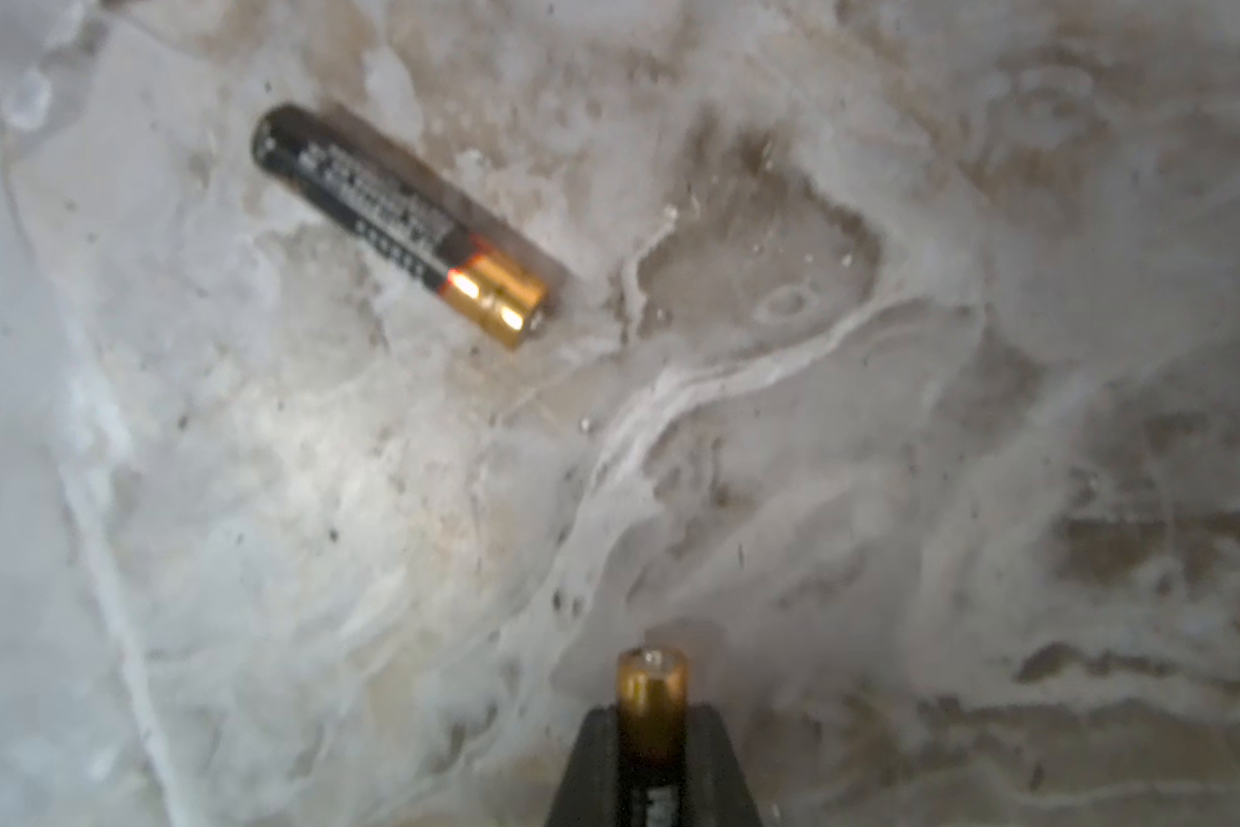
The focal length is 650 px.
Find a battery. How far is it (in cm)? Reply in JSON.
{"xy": [306, 155], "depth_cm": 8.5}
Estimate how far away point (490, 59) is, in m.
0.093
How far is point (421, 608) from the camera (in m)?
0.100
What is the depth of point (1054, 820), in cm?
10.2
